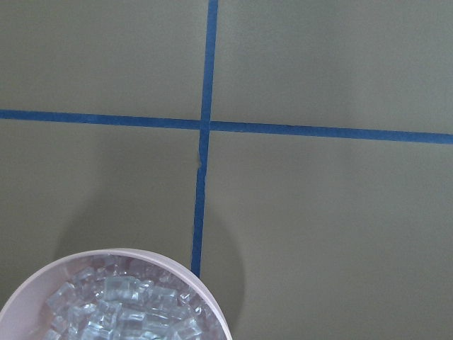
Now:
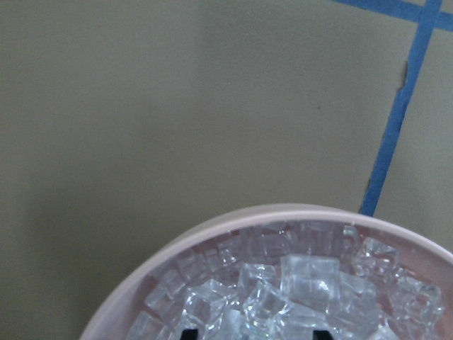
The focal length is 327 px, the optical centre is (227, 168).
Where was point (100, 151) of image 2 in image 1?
[29, 233]
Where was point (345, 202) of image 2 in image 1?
[181, 242]
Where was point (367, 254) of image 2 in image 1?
[165, 273]
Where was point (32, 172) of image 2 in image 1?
out of view
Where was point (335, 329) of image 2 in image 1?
[151, 321]
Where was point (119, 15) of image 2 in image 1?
[31, 154]
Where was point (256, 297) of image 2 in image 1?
[101, 307]
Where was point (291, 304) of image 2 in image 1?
[122, 309]
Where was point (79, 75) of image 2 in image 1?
[13, 190]
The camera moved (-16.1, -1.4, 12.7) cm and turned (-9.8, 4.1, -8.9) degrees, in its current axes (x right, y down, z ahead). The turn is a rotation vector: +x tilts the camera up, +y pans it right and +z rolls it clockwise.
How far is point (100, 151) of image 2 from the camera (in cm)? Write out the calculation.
In image 1: (29, 233)
Lens distortion: small
With the camera's turn undone = (29, 233) rotated by (9.8, -4.1, 8.9) degrees = (-6, 144)
Shift in x = -6 − 100 = -106 px
Pixels from centre = -6 − 227 = -233 px
Depth = (focal length × move right − pixels from centre × move ahead) / shift = (327 × (-16.1) − (-233) × 12.7) / (-106) = (-5264.7 − (-2959.1)) / (-106) = -2305.6 / (-106) = 21.8 cm
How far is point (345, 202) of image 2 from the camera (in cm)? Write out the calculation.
In image 1: (181, 242)
Lens distortion: small
With the camera's turn undone = (181, 242) rotated by (9.8, -4.1, 8.9) degrees = (152, 176)
Shift in x = 152 − 345 = -193 px
Pixels from centre = 152 − 227 = -75 px
Depth = (focal length × move right − pixels from centre × move ahead) / shift = (327 × (-16.1) − (-75) × 12.7) / (-193) = (-5264.7 − (-952.5)) / (-193) = -4312.2 / (-193) = 22.3 cm
